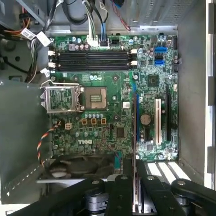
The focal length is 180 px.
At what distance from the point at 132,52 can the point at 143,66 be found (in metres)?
0.04

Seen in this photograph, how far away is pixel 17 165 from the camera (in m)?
0.24

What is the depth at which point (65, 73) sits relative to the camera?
13.53 inches

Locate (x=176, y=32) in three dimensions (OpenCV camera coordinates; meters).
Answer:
(0.134, -0.147, 0.337)

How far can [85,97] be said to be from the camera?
34.3 centimetres

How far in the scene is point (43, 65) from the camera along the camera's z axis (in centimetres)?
35.4

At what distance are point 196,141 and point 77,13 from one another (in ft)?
1.04

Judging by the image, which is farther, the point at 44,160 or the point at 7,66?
the point at 7,66

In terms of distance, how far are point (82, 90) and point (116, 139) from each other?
115 millimetres

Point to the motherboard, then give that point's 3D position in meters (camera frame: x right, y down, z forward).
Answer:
[111,121], at (0.007, 0.027, 0.346)

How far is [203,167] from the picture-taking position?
191 millimetres

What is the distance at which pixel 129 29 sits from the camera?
0.34 m

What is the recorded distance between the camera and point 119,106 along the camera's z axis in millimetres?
343

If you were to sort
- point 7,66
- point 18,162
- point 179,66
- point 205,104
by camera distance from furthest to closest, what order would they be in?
point 7,66
point 179,66
point 18,162
point 205,104

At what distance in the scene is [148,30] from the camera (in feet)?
1.11

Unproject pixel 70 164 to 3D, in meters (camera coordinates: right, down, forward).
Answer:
(-0.053, 0.081, 0.257)

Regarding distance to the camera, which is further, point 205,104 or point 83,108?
point 83,108
